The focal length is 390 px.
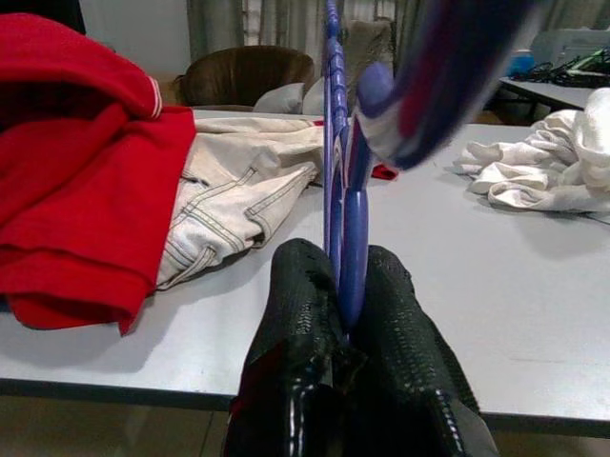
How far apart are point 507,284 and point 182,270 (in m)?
0.260

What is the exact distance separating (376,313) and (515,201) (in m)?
0.436

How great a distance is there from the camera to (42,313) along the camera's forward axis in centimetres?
24.9

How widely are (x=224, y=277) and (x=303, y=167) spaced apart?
0.551 feet

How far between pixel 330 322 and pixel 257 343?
0.012 m

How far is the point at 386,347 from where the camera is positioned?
61 mm

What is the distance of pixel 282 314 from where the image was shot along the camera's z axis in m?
0.063

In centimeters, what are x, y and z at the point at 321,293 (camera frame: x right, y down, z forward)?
(0.3, 1.2, 6.8)

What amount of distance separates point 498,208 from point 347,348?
44.1cm

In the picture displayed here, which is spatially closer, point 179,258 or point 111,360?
point 111,360

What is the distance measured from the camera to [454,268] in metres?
0.335

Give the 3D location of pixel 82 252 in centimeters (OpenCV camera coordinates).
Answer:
(-14.3, 1.8, 25.0)

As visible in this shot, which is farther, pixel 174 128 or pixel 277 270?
pixel 174 128

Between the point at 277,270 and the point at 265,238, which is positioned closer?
the point at 277,270

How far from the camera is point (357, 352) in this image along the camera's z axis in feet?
0.208

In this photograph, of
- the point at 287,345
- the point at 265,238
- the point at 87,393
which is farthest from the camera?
the point at 265,238

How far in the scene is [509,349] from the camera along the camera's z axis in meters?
0.254

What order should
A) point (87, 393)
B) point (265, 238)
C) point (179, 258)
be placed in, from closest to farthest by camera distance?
point (87, 393) < point (179, 258) < point (265, 238)

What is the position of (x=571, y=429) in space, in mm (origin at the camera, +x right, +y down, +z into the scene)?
(147, 113, 215)

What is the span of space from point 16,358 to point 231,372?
12.9 centimetres

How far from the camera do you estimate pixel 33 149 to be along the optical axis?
1.010 feet

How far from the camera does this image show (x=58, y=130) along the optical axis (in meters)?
0.328

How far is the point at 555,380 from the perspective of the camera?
0.235 m
